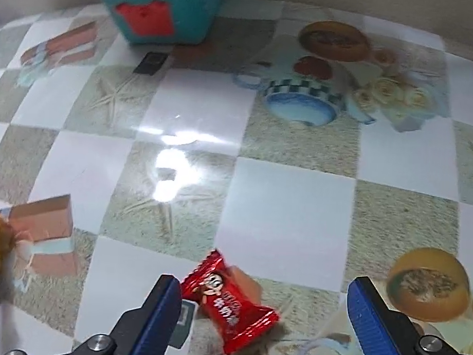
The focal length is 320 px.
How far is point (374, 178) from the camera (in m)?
0.168
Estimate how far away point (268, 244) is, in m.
0.157
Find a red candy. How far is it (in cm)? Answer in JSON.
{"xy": [240, 320], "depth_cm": 13.0}
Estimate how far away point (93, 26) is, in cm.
22.9
